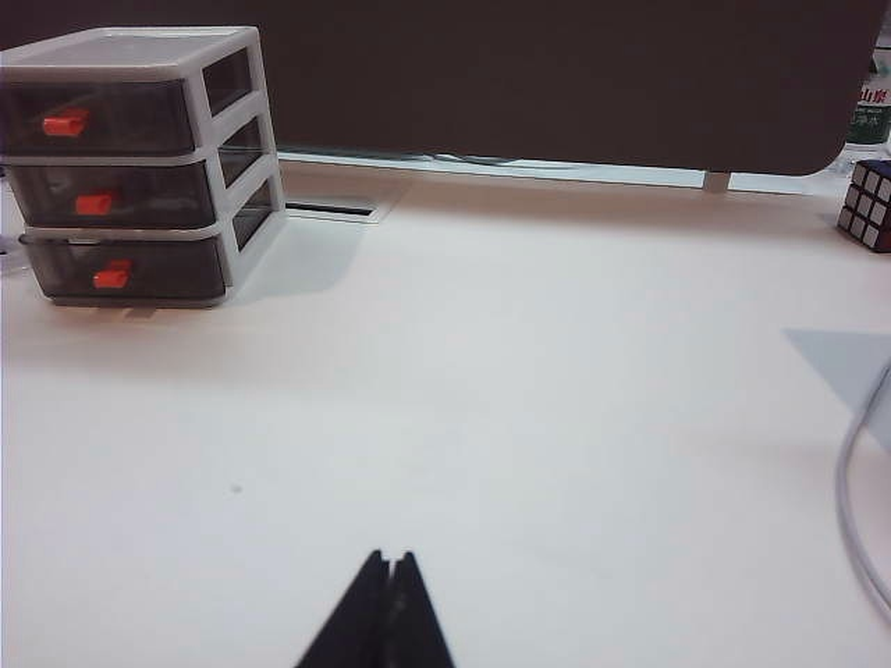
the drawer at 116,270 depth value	42.6 cm.
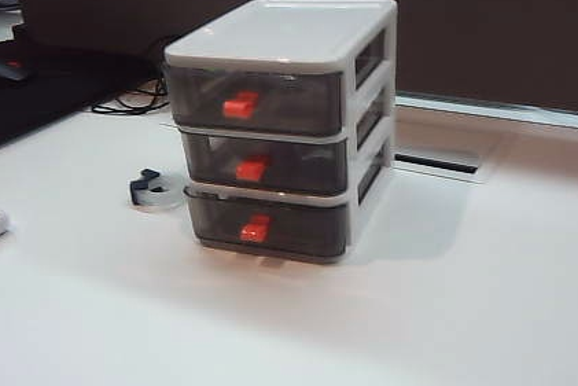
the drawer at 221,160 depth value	46.3 cm.
